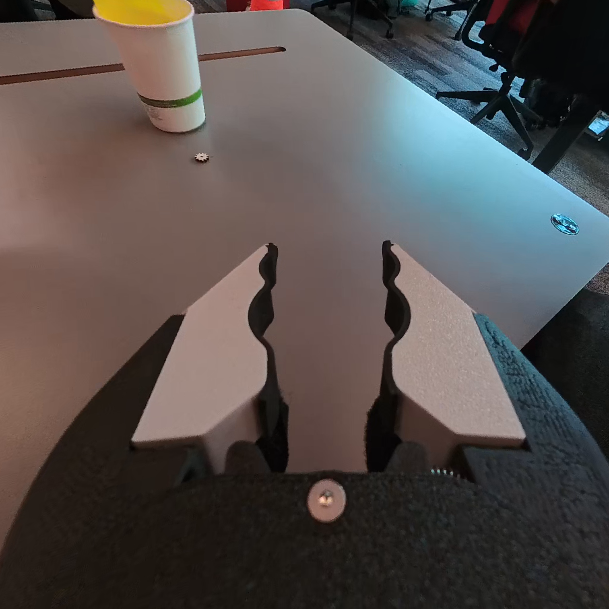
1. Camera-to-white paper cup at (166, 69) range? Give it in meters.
0.315 m
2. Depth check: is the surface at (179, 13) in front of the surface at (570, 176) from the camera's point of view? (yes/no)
yes
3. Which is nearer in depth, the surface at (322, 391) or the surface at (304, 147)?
the surface at (322, 391)
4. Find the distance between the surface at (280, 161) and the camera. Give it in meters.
0.376 m
